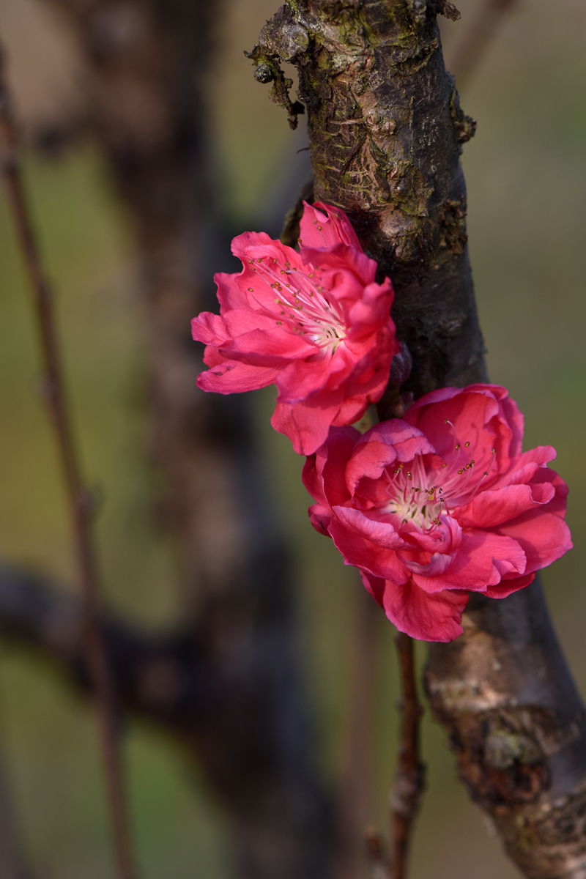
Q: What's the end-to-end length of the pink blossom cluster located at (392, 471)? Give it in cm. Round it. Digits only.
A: 7
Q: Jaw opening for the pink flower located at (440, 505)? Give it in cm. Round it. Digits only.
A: 4
